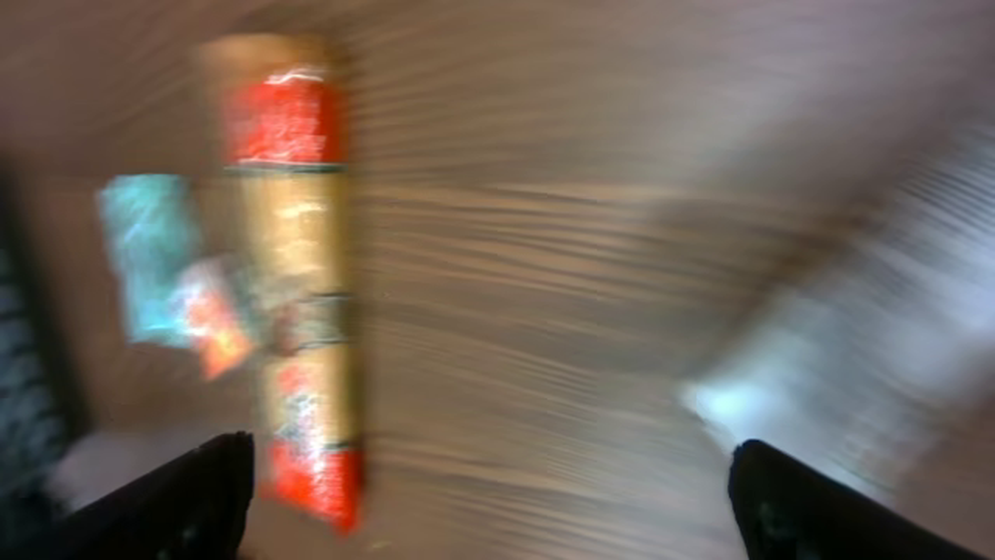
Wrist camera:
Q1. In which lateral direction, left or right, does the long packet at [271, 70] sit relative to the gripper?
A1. Left

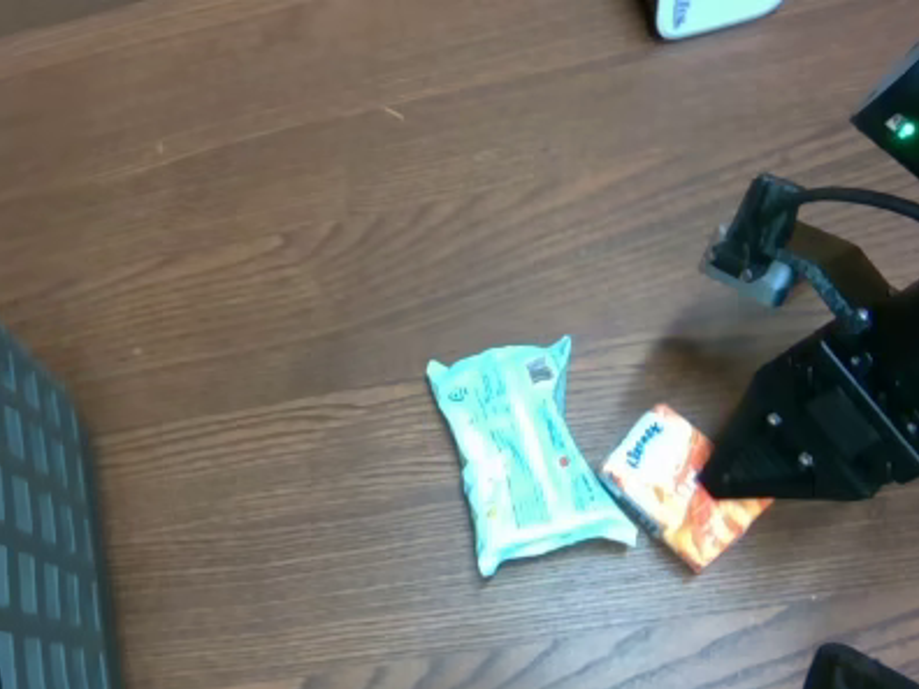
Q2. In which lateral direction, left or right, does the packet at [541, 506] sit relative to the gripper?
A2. Right

